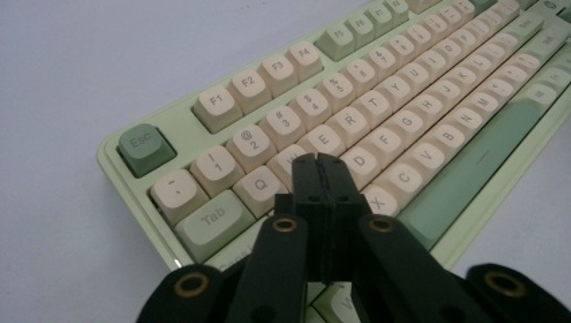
Can I get the width of the green Esc key? Answer in a sentence. It measures about 1.8 centimetres.
Quick one: depth of the green Esc key? Tell me briefly. Somewhere near 12.3 centimetres.
